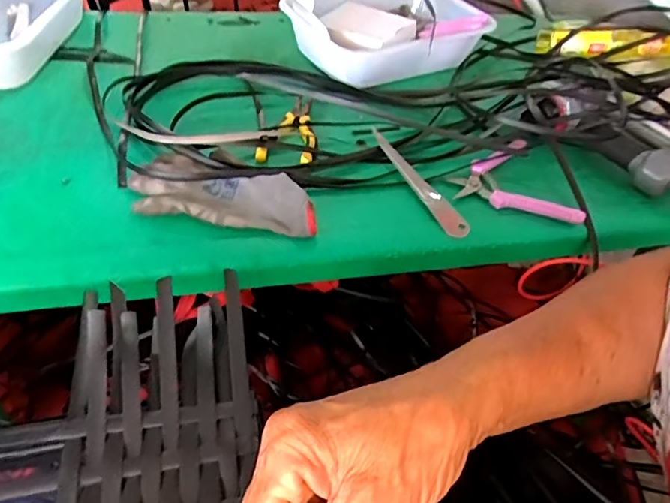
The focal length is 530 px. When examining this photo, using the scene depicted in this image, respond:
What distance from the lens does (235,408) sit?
0.900 feet

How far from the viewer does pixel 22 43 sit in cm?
66.1

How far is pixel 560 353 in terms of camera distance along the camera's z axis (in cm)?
26.2

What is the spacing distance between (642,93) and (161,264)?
0.62m

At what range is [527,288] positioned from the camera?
1132 millimetres

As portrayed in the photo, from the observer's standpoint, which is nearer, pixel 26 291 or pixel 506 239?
pixel 26 291

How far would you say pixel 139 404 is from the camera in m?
0.28

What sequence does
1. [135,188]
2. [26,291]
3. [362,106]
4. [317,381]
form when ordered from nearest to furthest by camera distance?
[26,291] → [135,188] → [362,106] → [317,381]

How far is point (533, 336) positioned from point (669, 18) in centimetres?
69.4

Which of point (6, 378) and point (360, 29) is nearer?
point (360, 29)

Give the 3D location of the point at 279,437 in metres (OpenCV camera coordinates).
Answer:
(-0.021, 0.070, 0.202)

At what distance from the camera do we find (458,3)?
0.78 metres

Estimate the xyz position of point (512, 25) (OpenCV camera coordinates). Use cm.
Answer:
(29.7, -37.9, 89.1)

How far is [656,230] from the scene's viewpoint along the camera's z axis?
0.60 metres

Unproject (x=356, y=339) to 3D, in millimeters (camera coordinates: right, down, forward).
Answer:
(39, 165, 994)

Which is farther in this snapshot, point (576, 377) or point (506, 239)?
point (506, 239)

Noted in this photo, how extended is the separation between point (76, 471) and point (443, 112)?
597mm

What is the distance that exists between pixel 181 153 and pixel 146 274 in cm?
15.6

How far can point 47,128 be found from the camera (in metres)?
0.62

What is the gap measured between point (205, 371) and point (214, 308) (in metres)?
0.05

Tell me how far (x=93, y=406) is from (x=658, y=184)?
23.94 inches

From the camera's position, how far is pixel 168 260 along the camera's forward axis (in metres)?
0.50

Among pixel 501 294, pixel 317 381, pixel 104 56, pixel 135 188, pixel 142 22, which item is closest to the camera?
pixel 135 188
